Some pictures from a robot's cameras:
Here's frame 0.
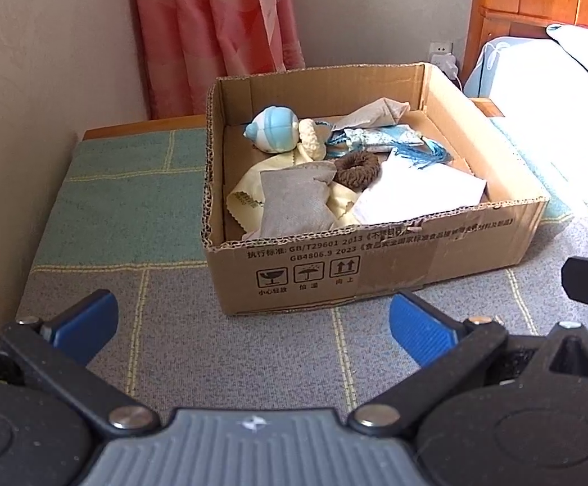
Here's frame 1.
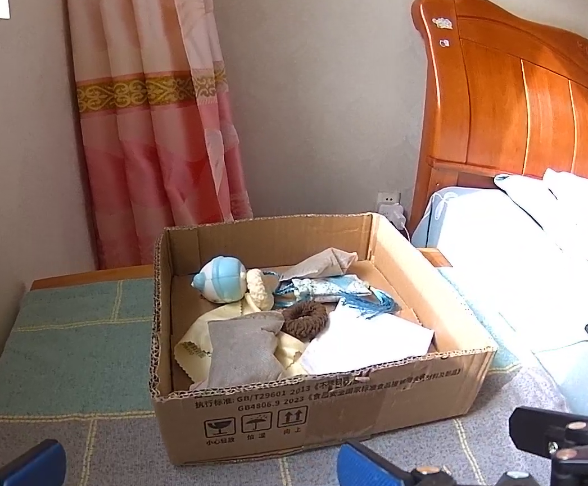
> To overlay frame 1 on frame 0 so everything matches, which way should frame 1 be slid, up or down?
Up
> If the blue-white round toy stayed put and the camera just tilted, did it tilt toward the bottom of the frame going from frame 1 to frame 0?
Yes
